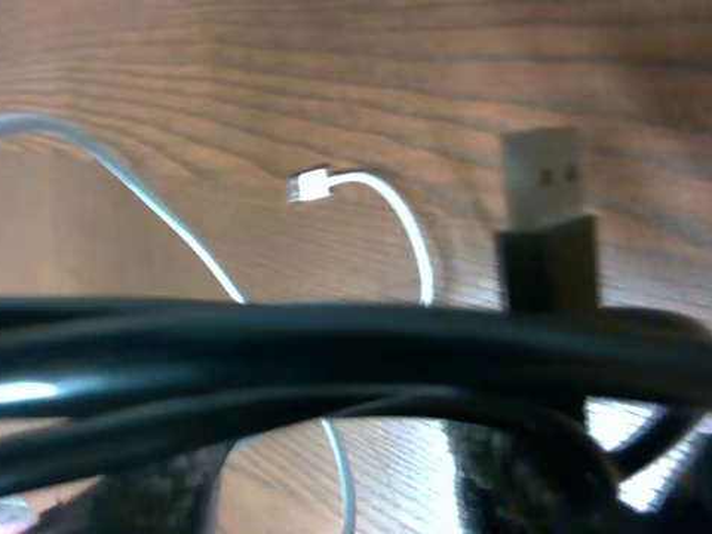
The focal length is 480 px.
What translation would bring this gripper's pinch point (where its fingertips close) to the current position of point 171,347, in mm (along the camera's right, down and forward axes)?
(-18, -24, -34)

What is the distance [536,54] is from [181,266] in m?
0.249

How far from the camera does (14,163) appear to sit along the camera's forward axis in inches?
19.00

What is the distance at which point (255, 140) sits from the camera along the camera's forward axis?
0.882ft

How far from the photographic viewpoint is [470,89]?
195 millimetres

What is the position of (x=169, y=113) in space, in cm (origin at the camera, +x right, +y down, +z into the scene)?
(-12.4, -10.2, 31.3)

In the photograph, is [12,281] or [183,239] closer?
[183,239]

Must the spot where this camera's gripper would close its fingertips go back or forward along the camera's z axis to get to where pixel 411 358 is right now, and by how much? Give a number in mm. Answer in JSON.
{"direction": "back", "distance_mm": 28}

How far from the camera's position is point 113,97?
1.158 ft

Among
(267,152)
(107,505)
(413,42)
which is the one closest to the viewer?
(107,505)

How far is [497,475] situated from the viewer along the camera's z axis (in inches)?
2.89

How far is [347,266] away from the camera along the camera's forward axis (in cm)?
24.2

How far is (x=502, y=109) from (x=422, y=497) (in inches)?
7.05

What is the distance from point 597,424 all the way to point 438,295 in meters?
0.077

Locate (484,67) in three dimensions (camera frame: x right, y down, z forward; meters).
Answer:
(0.050, -0.078, 0.190)

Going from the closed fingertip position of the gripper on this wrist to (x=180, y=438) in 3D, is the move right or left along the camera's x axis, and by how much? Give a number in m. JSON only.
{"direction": "left", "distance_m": 0.020}

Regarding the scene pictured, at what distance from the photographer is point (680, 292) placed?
0.535 ft

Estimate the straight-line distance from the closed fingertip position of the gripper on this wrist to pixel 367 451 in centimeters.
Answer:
16.7

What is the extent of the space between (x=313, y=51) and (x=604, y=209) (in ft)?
0.504

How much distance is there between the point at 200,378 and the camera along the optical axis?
6.2cm

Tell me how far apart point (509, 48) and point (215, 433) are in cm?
17.5

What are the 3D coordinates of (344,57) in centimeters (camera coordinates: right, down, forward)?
(-0.6, -10.0, 22.7)

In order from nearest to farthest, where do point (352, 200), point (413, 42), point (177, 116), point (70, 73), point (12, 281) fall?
point (413, 42)
point (352, 200)
point (177, 116)
point (70, 73)
point (12, 281)

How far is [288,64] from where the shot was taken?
24.8 centimetres

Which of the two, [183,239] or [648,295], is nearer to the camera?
[648,295]

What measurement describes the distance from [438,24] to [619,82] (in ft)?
0.244

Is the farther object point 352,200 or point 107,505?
point 352,200
